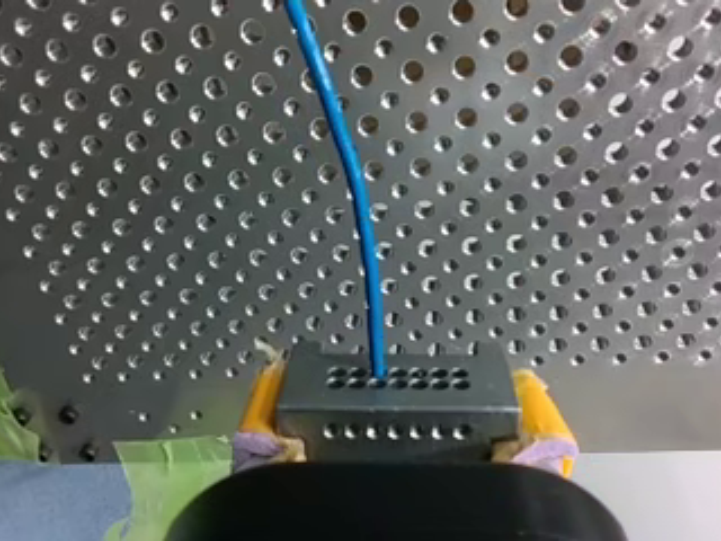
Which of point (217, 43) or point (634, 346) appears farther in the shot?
point (634, 346)

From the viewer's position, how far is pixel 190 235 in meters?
0.320

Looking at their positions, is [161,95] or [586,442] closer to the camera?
[161,95]

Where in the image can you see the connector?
(395, 391)

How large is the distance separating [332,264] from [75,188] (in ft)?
0.392

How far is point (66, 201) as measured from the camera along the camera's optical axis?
1.039ft

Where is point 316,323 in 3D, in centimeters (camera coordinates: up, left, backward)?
(-2.7, 2.2, -34.4)

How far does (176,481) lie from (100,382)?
0.268ft

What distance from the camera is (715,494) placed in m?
0.381

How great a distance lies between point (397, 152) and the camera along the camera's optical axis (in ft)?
0.948

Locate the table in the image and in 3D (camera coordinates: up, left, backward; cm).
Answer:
(641, 170), at (4.2, -11.8, -28.4)

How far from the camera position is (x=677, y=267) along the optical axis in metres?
0.302

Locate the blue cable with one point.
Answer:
(354, 179)

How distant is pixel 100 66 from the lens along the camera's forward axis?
281 millimetres

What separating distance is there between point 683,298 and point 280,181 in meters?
0.194

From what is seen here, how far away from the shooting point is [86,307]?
0.350 meters

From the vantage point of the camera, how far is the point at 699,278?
305mm

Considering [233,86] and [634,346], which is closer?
[233,86]

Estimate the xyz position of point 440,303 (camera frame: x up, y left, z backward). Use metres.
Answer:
(-0.016, -0.039, -0.326)
